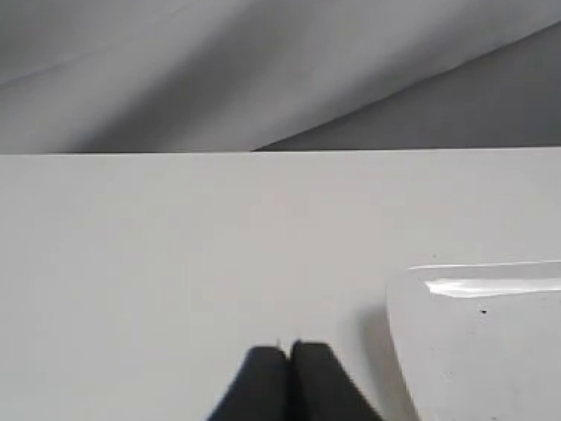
**Question:** Tell me if the point at (x=63, y=94) is beyond 40 inches from the camera.
**Answer:** no

**Question:** Please tell me the depth of the point at (x=93, y=200) as seen from the camera. Reply in plain English.
**Answer:** Relative to the camera, the point at (x=93, y=200) sits at a depth of 22.4 inches.

**Question:** Which one is deeper in the image, the point at (x=54, y=128) or the point at (x=267, y=325)? Reply in plain English.
**Answer:** As for the point at (x=267, y=325) and the point at (x=54, y=128), the farther away is the point at (x=54, y=128).

**Question:** What's the distance to the point at (x=506, y=24) from the camera position? Reply in plain English.
**Answer:** The point at (x=506, y=24) lies at roughly 30.8 inches from the camera.

**Question:** Depth of the point at (x=341, y=183) from the viewer? Reply in plain English.
**Answer:** The point at (x=341, y=183) lies at roughly 23.1 inches from the camera.

**Question:** Work out how far the point at (x=392, y=225) is from the camera's viewpoint. Reply in plain English.
**Answer:** The distance between the camera and the point at (x=392, y=225) comes out to 20.8 inches.

**Question:** If I drew a straight line from the point at (x=93, y=200) to the point at (x=506, y=24), how long would it be? Reply in plain English.
**Answer:** A string stretched from the point at (x=93, y=200) to the point at (x=506, y=24) would measure 18.8 inches.

